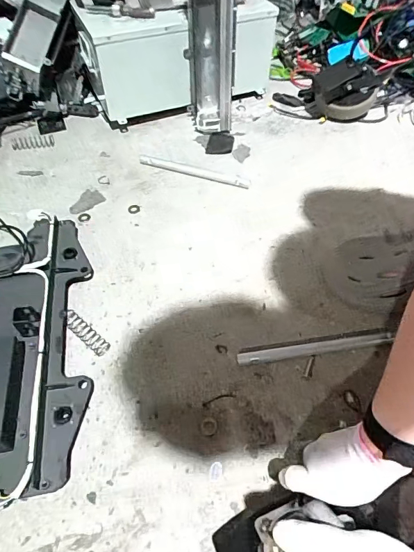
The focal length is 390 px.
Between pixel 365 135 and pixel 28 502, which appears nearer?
pixel 28 502

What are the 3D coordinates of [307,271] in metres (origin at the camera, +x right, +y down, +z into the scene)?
(0.180, -0.008, 0.695)

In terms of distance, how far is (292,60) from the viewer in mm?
1088

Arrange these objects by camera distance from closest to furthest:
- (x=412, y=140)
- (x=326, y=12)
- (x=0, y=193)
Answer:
(x=0, y=193) → (x=412, y=140) → (x=326, y=12)

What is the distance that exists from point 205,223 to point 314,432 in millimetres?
419

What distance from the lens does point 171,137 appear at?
36.58 inches

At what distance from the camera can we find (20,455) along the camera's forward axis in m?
0.481

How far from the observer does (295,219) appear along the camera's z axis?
775 millimetres

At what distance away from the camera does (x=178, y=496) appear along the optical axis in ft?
1.579

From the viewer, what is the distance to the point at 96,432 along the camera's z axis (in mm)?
526

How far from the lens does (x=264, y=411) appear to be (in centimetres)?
54.6

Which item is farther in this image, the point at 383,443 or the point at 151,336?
the point at 151,336

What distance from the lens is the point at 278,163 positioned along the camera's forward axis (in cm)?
87.2

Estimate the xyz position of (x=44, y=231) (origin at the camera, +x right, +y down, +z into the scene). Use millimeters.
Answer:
(-291, -80, 697)

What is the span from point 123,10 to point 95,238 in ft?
1.599

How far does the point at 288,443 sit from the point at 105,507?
0.244m

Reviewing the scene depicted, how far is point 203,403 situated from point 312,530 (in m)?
0.253

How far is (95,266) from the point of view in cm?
69.2

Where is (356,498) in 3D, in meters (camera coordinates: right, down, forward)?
(0.145, 0.216, 0.377)

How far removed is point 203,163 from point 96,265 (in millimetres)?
341

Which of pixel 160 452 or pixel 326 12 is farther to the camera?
pixel 326 12

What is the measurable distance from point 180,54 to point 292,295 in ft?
1.901

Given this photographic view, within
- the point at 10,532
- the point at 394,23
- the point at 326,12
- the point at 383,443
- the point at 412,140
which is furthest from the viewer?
the point at 326,12
